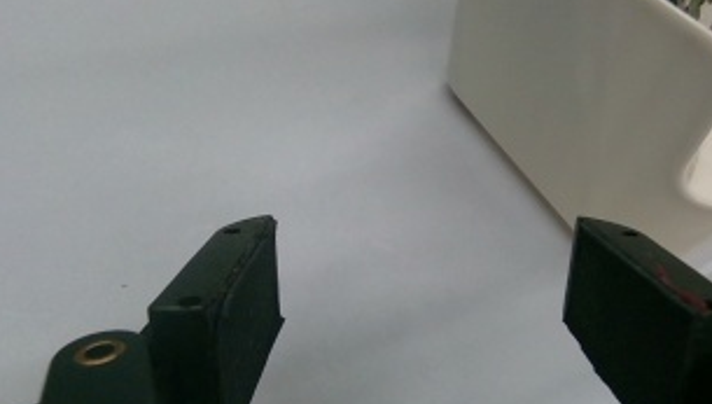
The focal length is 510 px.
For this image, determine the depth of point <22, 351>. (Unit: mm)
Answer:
146
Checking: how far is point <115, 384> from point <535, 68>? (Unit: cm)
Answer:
16
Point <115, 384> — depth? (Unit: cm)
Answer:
6
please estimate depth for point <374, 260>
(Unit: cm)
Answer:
18
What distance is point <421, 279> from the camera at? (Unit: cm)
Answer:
18
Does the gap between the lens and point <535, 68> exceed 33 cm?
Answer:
nope
